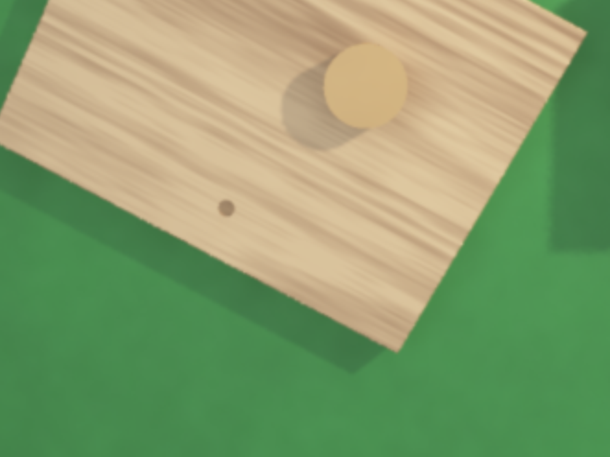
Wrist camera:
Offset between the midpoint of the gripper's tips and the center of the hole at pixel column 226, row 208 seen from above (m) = 0.045
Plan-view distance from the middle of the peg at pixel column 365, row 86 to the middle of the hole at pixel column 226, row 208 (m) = 0.073
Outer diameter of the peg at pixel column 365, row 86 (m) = 0.031
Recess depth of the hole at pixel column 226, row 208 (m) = 0.004
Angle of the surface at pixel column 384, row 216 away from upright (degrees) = 90
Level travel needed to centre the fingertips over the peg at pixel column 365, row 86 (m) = 0.031
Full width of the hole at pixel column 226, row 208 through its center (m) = 0.007
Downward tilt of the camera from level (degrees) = 77
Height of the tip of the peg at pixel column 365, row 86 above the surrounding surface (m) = 0.012
